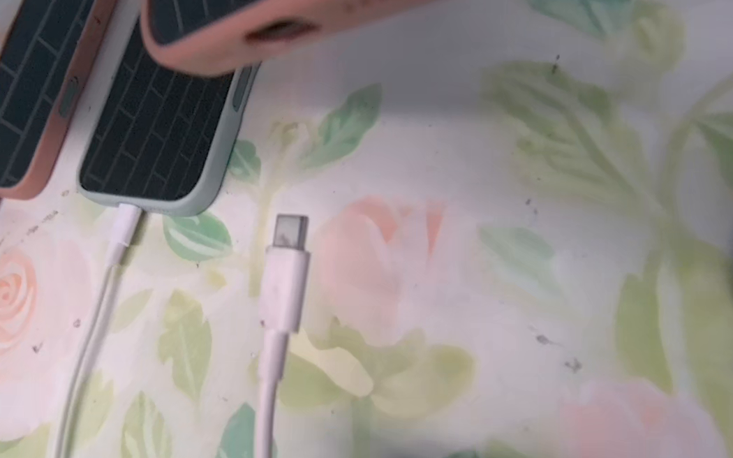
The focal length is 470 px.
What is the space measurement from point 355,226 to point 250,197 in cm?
4.4

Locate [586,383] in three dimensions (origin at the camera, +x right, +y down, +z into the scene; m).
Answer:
(0.051, 0.036, 0.129)

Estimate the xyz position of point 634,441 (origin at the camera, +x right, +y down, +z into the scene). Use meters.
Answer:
(0.059, 0.046, 0.122)

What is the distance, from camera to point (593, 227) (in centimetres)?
14.3

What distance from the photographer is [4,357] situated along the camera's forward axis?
0.578ft

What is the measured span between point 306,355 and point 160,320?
0.062m

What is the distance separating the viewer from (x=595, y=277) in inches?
5.44

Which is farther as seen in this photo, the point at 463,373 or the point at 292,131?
the point at 292,131

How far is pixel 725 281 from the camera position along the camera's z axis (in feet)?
0.434

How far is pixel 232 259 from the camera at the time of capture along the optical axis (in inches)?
6.56

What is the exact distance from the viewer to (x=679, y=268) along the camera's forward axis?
13.5cm

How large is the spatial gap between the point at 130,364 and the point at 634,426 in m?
0.153

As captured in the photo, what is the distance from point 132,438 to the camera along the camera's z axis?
0.149m

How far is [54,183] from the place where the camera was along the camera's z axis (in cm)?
20.9

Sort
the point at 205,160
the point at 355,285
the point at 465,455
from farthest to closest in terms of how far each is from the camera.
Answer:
the point at 205,160, the point at 355,285, the point at 465,455

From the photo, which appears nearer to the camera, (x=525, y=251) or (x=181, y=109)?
(x=525, y=251)

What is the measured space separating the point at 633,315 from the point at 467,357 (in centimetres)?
3.9

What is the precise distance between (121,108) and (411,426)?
172 mm

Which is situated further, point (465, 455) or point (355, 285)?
point (355, 285)

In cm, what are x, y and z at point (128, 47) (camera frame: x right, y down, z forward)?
(-11.3, -8.1, 21.1)

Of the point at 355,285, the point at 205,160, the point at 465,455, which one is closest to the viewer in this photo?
the point at 465,455

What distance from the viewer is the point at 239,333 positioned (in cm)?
15.5

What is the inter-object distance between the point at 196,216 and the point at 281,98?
5.5 centimetres
